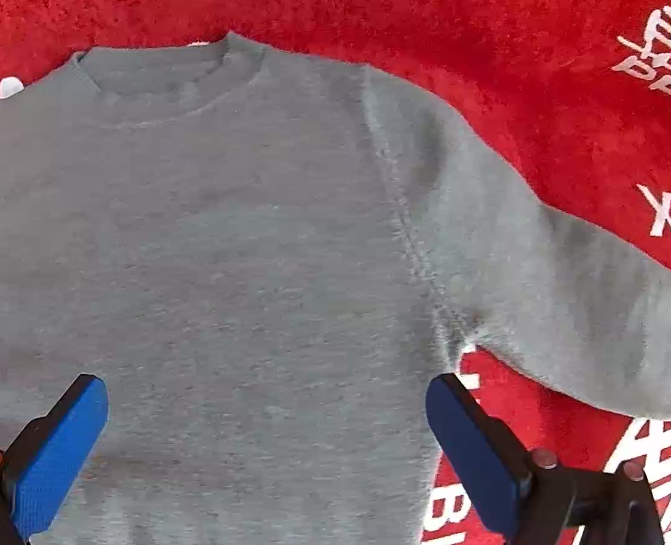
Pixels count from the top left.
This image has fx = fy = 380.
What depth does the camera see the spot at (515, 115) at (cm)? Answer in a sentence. The distance between the lens and the spot at (515, 115) is 28.0 cm.
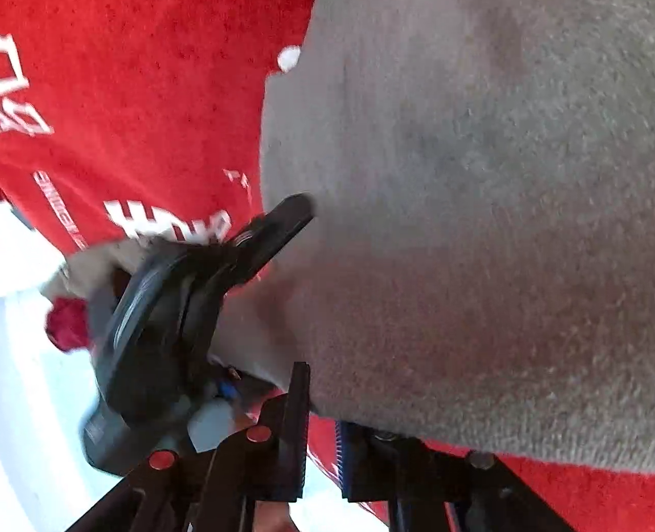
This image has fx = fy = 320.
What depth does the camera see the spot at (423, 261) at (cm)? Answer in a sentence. The distance between the lens and the spot at (423, 261) is 12.0 cm.
